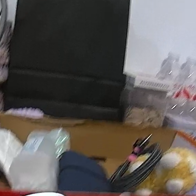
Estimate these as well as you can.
**Can you tell me whether pixel (173,166) or pixel (89,49) is closer to the camera?**
pixel (173,166)

**how far away is the black paper bag located at (67,52) from the camera in this shot
In centimeters, please. No need to be exact.**
roughly 56 cm

**Could you check if pixel (15,61) is closer to the camera than 20 cm?**
nope

**Depth reading at pixel (142,186) in centimeters? No need to be exact.**
roughly 30 cm

**Between pixel (165,42) and pixel (11,45), which is further from where the shot was taken?**
pixel (165,42)

**How far away does pixel (93,7) sit from the point where this was shot in centimeters? No need to be exact.**
roughly 55 cm

**Quick check: how far is pixel (15,61) from the black paper bag located at (67,52) in centimeters? No need to be exact.**
roughly 12 cm

